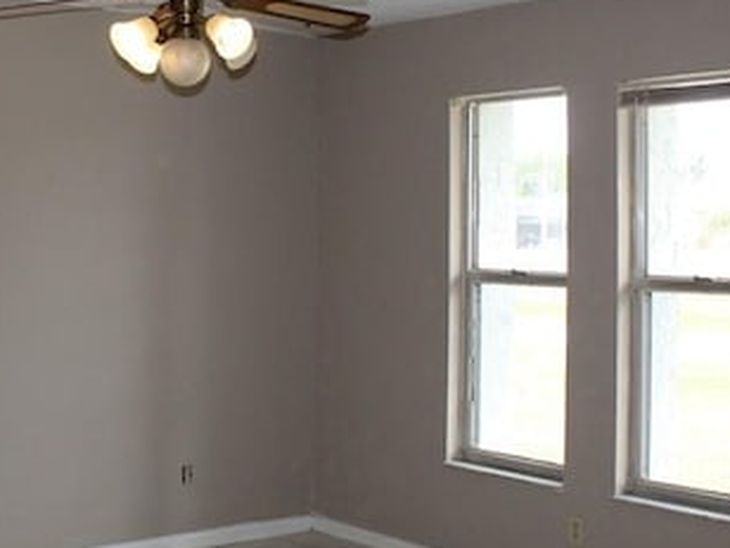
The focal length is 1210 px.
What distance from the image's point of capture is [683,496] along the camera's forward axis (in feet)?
16.0

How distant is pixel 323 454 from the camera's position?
622 cm

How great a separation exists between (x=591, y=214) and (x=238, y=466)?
7.06 feet

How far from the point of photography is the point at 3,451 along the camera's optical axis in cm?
511

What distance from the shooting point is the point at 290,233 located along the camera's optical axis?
6.13 m

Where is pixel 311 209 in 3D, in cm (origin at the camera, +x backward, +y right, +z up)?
(-622, -28, 33)

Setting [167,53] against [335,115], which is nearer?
[167,53]

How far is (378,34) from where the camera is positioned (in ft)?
19.2

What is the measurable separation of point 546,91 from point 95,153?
2.01m

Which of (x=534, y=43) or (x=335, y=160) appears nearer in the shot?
(x=534, y=43)

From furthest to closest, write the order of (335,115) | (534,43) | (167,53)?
(335,115), (534,43), (167,53)

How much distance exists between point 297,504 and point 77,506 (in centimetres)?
127

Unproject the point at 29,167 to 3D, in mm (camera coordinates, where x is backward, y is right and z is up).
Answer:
(-5153, -1467, 464)

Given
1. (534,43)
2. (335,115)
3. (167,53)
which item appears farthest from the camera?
(335,115)

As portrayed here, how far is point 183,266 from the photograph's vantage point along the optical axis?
5711 millimetres

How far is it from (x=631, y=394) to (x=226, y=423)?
6.46 feet

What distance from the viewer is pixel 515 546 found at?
209 inches

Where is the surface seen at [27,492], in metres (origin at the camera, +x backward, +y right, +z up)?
(-5.19, -1.46, -0.95)

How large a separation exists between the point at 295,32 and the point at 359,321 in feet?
4.85

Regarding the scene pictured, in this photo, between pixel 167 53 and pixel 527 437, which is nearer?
pixel 167 53

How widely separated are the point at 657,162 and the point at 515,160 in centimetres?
71

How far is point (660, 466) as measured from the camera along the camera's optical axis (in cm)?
497

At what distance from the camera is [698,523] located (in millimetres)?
4702
